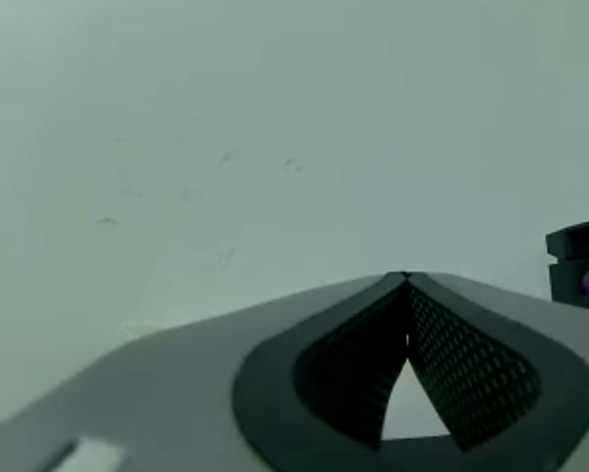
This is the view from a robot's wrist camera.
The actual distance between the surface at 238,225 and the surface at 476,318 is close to 26.0 cm.
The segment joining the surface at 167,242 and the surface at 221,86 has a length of 18.4 cm.
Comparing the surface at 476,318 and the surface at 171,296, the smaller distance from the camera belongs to the surface at 476,318.
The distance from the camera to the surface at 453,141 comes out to 27.9 cm.
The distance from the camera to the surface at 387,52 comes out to 30.7 cm.
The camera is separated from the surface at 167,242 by 32.3 cm.
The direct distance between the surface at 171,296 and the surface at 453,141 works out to 32.7 cm.
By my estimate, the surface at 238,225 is 31.2 cm from the camera.
